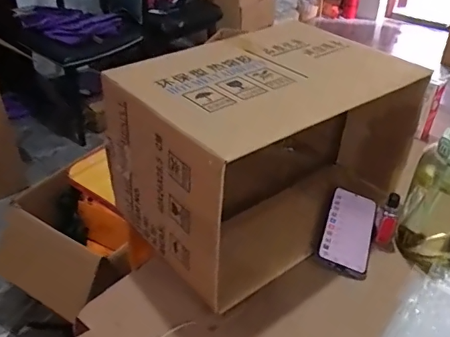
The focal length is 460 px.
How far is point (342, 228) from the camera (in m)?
0.712
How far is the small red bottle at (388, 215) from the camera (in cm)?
69.9
